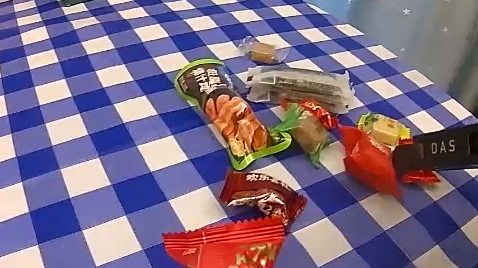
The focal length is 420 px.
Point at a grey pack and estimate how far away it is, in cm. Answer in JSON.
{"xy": [299, 85], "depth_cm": 32.5}
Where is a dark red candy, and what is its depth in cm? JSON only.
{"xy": [262, 199], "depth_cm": 24.8}
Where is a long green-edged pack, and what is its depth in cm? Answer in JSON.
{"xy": [229, 113], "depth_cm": 29.2}
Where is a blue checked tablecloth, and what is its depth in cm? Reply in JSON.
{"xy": [10, 168], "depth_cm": 26.6}
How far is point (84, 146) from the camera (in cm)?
28.8
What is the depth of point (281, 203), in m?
0.250
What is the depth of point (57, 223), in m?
0.240
